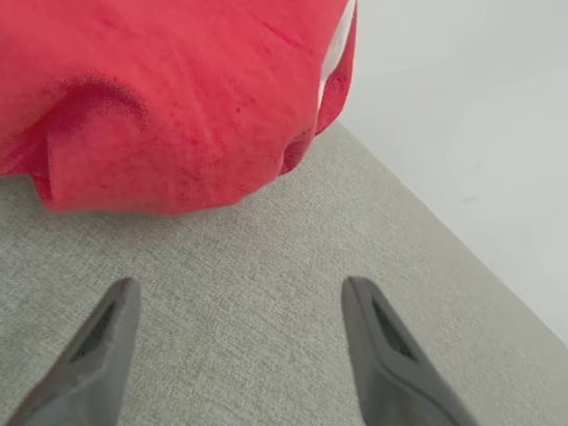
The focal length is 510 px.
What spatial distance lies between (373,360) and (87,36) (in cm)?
9.1

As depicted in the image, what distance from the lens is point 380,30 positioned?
58.6cm

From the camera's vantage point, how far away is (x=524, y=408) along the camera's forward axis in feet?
1.045

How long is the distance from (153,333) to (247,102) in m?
0.079

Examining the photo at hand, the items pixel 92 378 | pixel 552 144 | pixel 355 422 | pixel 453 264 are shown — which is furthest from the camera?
pixel 552 144

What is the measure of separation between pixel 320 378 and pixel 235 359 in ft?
0.140

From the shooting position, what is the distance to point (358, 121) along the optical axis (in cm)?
63.3

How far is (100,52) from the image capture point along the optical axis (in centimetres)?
11.3

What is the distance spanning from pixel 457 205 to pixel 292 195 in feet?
1.526

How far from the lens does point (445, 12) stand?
1.884 feet

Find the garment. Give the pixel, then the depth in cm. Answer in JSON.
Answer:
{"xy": [38, 41], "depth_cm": 10.7}

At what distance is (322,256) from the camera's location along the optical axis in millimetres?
251

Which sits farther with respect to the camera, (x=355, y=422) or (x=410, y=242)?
(x=410, y=242)

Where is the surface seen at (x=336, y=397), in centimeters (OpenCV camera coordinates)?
(2.2, 7.6, 20.0)

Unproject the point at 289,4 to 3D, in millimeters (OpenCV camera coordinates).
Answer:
(1, -62, 159)

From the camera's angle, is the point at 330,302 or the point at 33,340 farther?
the point at 330,302

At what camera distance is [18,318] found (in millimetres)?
132

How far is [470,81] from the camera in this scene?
1.982 ft
